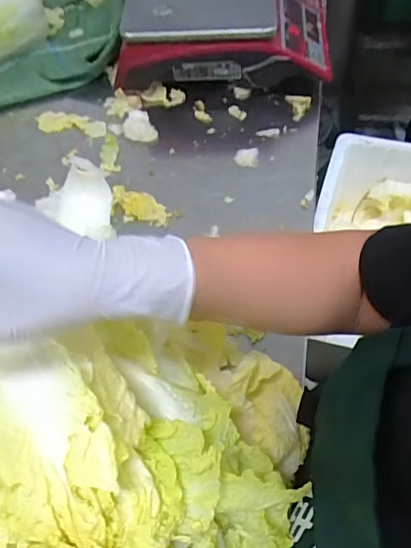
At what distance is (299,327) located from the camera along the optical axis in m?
0.360

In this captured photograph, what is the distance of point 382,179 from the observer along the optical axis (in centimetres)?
87.0

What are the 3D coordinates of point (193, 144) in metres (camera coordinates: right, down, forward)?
(-0.015, -0.192, 0.758)

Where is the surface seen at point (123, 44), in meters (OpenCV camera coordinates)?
(-0.115, -0.325, 0.751)

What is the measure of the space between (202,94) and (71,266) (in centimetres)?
62.8

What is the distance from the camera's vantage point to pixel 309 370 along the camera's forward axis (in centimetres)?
62.1

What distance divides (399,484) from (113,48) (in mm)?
772

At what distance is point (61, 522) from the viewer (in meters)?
0.296

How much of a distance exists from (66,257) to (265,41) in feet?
1.882

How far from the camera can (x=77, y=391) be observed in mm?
327

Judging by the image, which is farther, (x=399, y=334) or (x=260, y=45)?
(x=260, y=45)

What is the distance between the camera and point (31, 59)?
859 millimetres

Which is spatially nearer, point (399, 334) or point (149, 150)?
point (399, 334)

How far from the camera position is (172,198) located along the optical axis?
68.7 centimetres

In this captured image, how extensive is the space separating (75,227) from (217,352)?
0.606ft

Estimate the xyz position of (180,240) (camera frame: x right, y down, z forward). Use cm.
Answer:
(-1.5, -2.0, 31.2)

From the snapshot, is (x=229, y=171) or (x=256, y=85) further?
(x=256, y=85)

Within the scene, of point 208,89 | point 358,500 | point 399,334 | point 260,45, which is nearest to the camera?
point 358,500

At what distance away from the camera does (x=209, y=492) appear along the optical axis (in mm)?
310

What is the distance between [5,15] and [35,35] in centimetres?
4.8

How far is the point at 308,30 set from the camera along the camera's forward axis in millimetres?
817

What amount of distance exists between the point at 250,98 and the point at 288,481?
0.613 metres

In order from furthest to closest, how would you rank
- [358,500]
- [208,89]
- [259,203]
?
1. [208,89]
2. [259,203]
3. [358,500]
